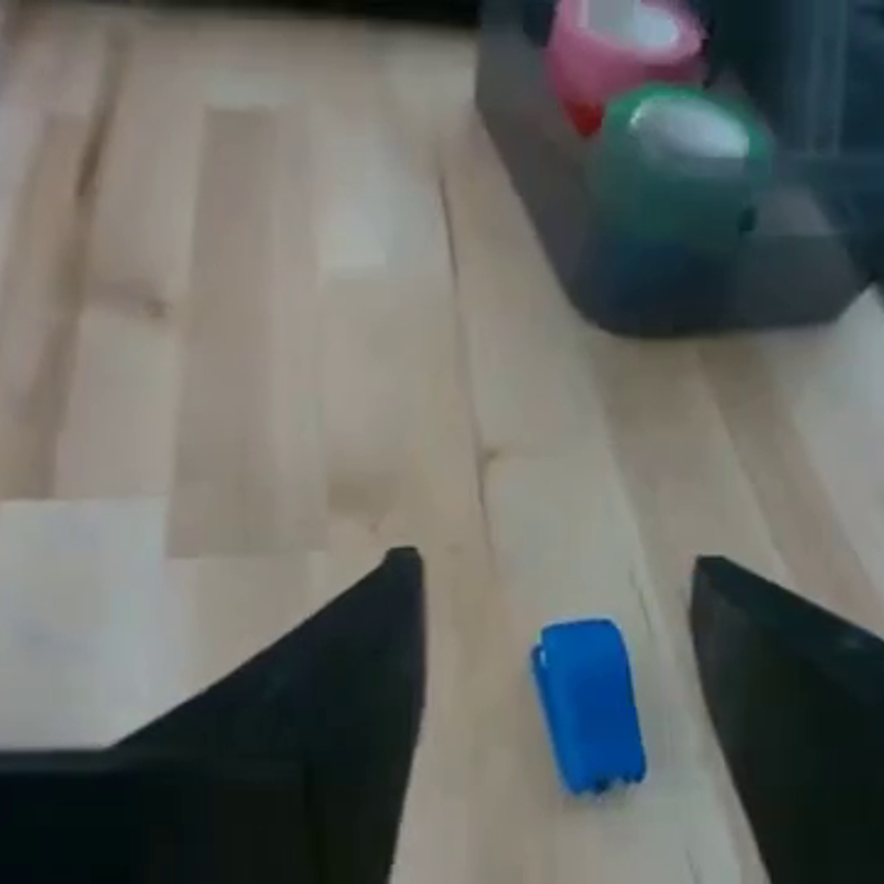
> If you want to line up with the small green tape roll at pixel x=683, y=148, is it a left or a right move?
right
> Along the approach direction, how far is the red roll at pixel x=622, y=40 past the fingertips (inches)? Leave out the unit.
10.0
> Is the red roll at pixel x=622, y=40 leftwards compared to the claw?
No.
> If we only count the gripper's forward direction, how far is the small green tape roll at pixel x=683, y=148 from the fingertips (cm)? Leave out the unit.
18.0
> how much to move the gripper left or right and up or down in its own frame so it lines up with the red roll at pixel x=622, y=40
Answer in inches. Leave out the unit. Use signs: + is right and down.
[1.6, -4.0]
